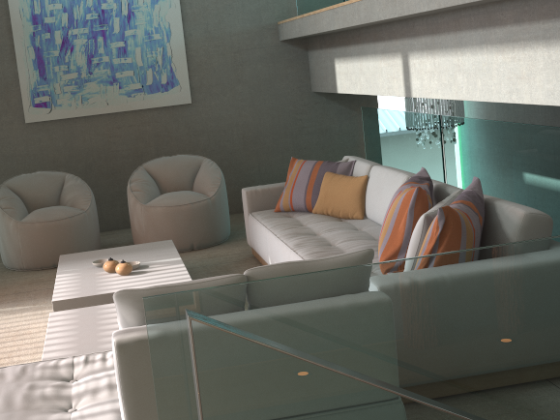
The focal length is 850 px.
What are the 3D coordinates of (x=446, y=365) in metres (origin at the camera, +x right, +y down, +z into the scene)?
(0.50, 0.46, 2.63)

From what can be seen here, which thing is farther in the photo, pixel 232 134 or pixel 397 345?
pixel 232 134

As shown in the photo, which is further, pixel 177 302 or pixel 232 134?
pixel 232 134

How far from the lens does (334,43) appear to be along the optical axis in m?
8.10

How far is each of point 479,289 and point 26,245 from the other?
547 cm

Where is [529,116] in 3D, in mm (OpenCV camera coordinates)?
(2320, -875, 8154)

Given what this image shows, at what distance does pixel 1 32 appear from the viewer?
27.5ft

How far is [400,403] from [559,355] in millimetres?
517

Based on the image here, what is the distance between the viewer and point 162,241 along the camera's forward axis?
270 inches

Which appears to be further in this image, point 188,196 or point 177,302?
point 188,196

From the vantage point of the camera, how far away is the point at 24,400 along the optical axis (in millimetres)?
3276

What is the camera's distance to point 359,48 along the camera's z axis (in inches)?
291

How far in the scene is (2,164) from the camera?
857 cm

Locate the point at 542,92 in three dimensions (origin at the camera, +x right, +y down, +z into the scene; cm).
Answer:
(137, -62, 457)

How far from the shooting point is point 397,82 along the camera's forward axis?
6.63 metres

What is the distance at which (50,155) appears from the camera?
8.66 m

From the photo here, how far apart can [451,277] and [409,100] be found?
656cm

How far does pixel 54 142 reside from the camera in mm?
8651

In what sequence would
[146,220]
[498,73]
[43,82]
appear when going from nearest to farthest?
[498,73] → [146,220] → [43,82]

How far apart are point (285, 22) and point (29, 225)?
3303mm

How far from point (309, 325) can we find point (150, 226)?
515cm

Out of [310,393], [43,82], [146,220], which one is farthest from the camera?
[43,82]

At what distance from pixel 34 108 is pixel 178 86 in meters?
1.50
